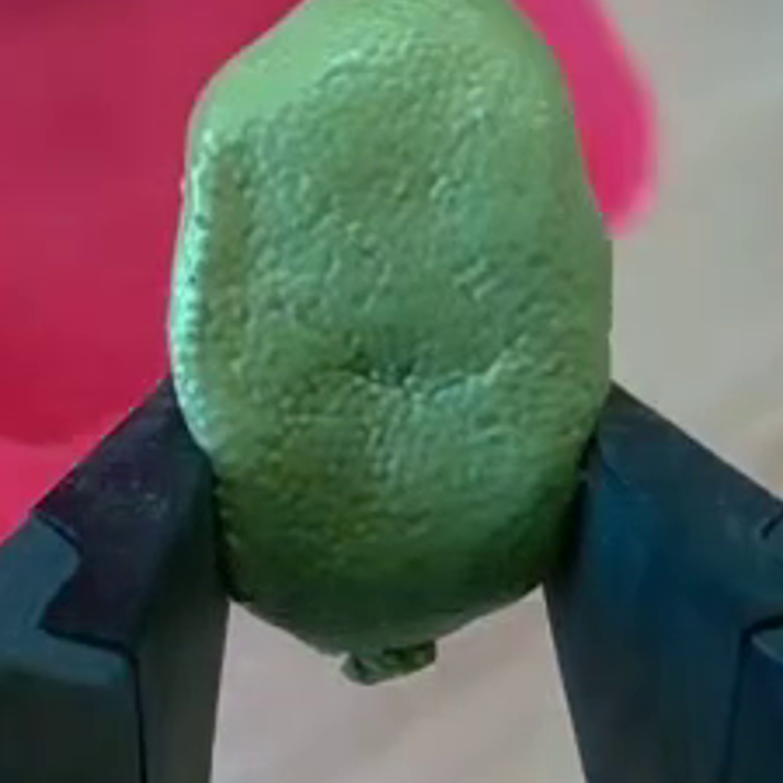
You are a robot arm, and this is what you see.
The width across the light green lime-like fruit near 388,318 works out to 0.03 metres.
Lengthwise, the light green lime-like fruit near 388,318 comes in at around 0.05 metres.
